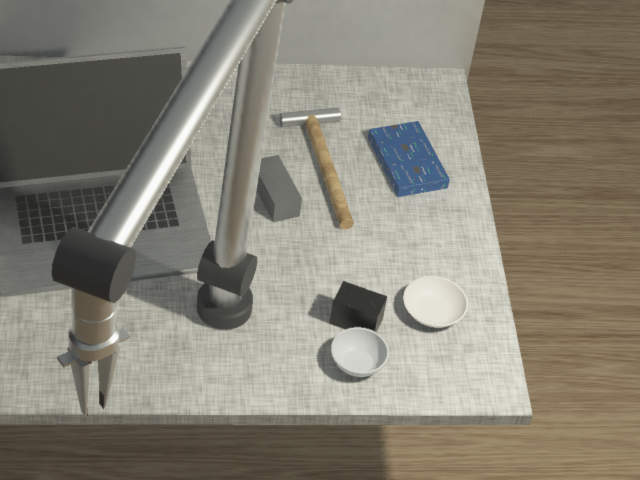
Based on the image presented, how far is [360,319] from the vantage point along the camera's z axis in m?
2.388

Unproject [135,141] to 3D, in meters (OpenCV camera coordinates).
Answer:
(-0.320, -0.171, 2.575)

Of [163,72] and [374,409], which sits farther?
[163,72]

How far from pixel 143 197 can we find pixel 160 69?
80.7 centimetres

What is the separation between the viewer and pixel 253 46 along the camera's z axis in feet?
6.768

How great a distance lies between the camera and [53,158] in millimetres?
2549

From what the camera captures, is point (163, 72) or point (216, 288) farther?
point (163, 72)

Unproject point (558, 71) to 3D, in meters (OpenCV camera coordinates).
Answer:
(0.622, -0.439, 3.876)

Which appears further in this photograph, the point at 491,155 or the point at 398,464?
the point at 491,155

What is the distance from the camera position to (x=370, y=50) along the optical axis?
9.323 feet

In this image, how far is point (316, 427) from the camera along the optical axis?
3037 mm

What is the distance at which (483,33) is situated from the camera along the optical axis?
3953mm

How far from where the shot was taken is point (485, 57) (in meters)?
3.886

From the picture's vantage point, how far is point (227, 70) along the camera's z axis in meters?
1.898

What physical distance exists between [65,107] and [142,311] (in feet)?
1.268

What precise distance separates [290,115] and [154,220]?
0.354 meters

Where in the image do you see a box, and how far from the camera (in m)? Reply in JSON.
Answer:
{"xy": [408, 159], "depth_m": 2.669}

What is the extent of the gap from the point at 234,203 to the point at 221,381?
0.292m

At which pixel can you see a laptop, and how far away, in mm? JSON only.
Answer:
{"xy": [82, 159], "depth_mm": 2563}
